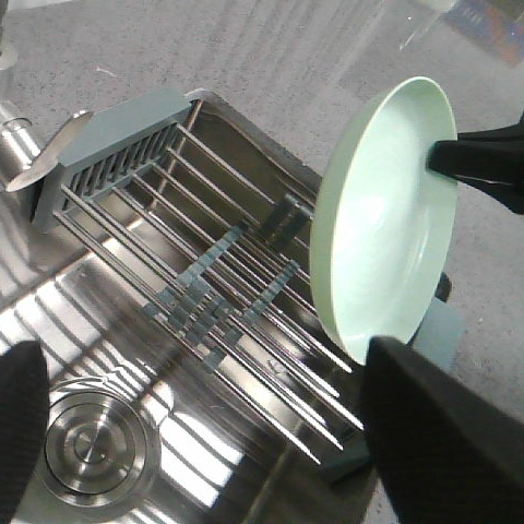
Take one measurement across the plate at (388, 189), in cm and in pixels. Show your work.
Physical span ~ 17.5 cm
Edge pixels: (357, 362), (409, 78)
Apparent span = sqrt((409 - 357)**2 + (362 - 78)**2) = 289 px
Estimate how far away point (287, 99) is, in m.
0.69
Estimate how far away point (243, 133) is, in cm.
62.0
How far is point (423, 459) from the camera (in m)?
0.09
